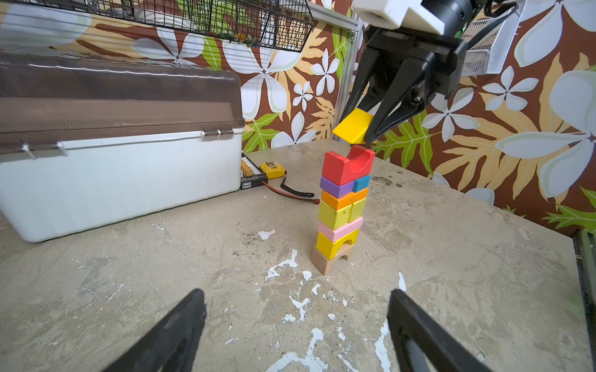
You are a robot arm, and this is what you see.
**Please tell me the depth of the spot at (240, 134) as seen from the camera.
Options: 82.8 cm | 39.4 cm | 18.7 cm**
39.4 cm

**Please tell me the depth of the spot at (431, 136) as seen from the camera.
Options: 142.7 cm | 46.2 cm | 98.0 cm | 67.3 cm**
67.3 cm

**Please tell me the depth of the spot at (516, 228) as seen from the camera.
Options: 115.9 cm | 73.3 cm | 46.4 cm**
46.4 cm

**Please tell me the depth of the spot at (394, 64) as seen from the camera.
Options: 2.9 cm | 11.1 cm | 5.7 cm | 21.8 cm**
21.8 cm

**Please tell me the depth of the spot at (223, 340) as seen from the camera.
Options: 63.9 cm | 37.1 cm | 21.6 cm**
21.6 cm

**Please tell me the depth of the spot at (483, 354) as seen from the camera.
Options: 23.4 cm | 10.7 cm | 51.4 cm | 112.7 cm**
23.4 cm

